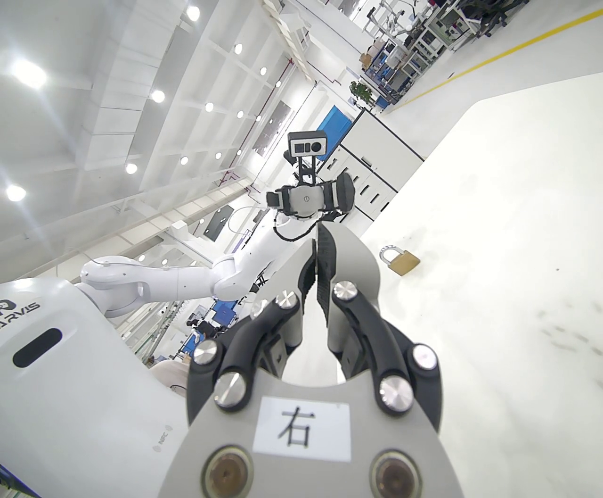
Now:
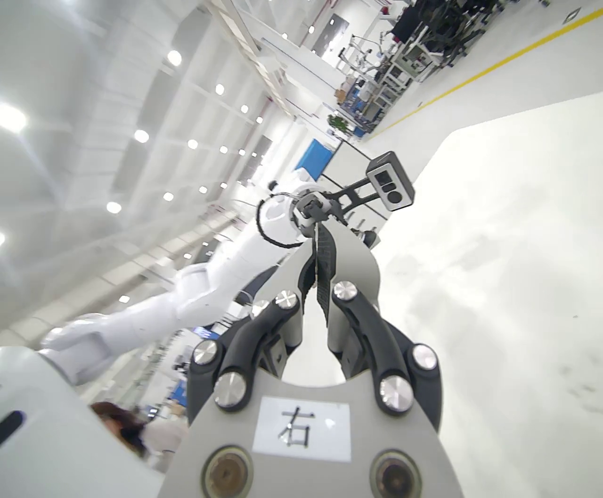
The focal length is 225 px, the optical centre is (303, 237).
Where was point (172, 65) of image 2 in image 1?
[191, 21]
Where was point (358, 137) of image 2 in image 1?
[381, 108]
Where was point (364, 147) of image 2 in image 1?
[387, 118]
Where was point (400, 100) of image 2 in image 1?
[430, 69]
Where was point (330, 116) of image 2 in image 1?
[352, 83]
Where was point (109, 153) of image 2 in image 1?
[126, 114]
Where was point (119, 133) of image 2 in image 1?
[136, 93]
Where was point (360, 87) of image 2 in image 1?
[388, 52]
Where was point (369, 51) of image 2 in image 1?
[401, 12]
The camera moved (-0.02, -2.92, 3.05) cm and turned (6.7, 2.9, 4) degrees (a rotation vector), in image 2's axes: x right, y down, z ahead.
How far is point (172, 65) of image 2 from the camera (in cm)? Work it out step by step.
Match in image 1: (191, 21)
Lens distortion: too large to triangulate
Depth by eye ~ 331.9 cm
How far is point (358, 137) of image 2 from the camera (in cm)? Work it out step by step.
Match in image 1: (381, 108)
Lens distortion: small
With the camera's turn undone = (381, 108) rotated by (-6.7, -2.9, -4) degrees = (357, 138)
Disparity in x = 357 - 358 = -1 px, too small to triangulate
Depth by eye ~ 628.1 cm
